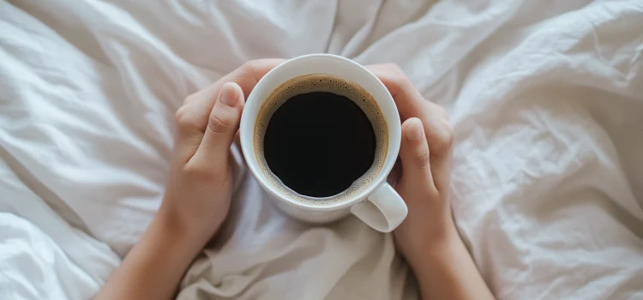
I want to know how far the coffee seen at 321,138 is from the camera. Around 39.3 centimeters
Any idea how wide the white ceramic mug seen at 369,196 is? Around 8.7 centimeters
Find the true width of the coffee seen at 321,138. Around 7.5 centimeters
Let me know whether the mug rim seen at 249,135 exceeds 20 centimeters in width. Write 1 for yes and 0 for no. 0
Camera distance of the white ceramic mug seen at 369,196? Around 34.4 centimeters
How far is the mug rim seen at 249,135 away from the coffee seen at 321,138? Around 5.2 centimeters
